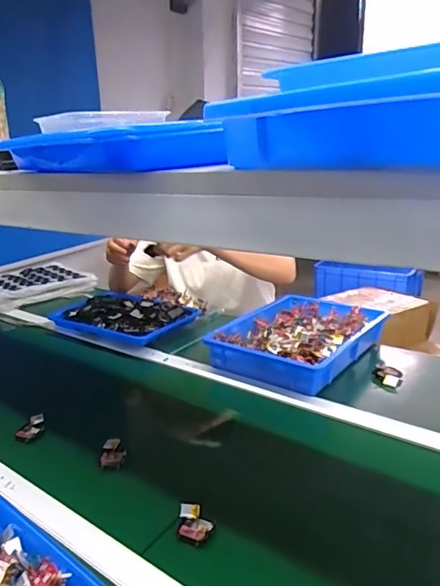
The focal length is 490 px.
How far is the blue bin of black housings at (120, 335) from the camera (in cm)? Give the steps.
Edge pixels: (49, 318), (200, 311)
Actual span ≈ 38.4 cm
Span in the image = √((200 - 49)² + (318 - 311)²) = 151 px
Distance = focal length · actual span / span in the image = 490 · 38.4 / 151 = 124.6 cm
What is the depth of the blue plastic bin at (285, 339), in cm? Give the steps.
Edge pixels: (204, 342), (389, 315)
Actual span ≈ 39.1 cm
Span in the image = √((389 - 204)² + (342 - 315)²) = 187 px
Distance = focal length · actual span / span in the image = 490 · 39.1 / 187 = 102.5 cm
